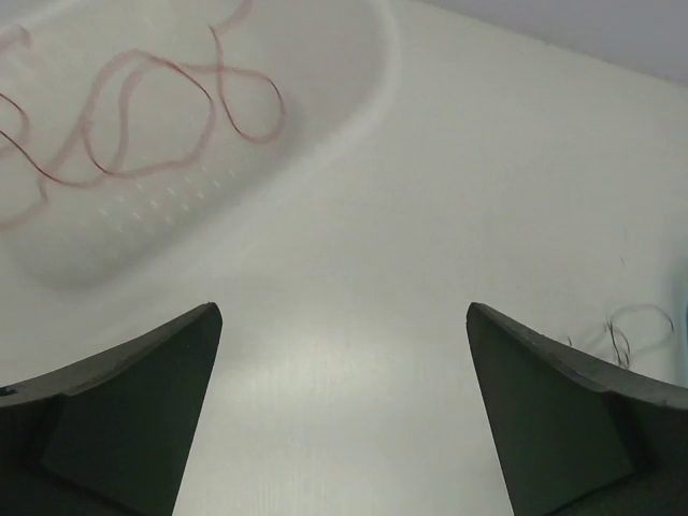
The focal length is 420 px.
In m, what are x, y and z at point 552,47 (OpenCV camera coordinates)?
(0.293, -0.290, 0.540)

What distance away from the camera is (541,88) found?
0.524 m

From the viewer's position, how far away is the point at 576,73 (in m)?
0.549

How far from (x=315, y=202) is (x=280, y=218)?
0.129 feet

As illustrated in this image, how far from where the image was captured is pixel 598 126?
1.808ft

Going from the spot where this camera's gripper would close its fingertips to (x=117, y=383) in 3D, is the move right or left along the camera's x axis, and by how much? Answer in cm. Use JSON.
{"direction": "left", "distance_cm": 4.2}

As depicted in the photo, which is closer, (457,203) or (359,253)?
(359,253)

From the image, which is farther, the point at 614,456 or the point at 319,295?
the point at 319,295

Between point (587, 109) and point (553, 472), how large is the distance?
60.6 cm

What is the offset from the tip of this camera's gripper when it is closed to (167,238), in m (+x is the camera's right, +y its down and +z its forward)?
(-0.139, -0.041, 0.209)

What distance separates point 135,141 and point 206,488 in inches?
11.81

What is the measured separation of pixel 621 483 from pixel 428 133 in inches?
17.23

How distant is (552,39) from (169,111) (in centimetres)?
49.9

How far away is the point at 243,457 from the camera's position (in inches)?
14.20

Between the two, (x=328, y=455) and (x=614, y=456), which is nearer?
(x=614, y=456)

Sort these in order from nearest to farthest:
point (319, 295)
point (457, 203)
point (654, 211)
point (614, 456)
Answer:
point (614, 456) → point (319, 295) → point (457, 203) → point (654, 211)

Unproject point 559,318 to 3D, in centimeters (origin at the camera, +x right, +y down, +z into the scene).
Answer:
(27.1, 6.2, 48.8)

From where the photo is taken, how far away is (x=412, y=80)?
460 mm

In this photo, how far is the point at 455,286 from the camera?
0.446 m

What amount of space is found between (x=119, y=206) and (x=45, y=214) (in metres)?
0.053

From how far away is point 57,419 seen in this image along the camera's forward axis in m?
0.068

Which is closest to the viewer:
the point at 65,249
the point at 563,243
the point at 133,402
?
the point at 133,402

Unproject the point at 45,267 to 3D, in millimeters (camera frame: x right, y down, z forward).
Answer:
(-223, 1, 328)

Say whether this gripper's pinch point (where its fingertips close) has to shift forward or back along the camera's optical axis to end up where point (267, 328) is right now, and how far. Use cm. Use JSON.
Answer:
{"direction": "forward", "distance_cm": 22.9}

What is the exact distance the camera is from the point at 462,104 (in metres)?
0.478

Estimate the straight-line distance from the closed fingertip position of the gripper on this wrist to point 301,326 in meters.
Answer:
0.244

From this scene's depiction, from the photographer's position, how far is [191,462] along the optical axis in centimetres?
34.7
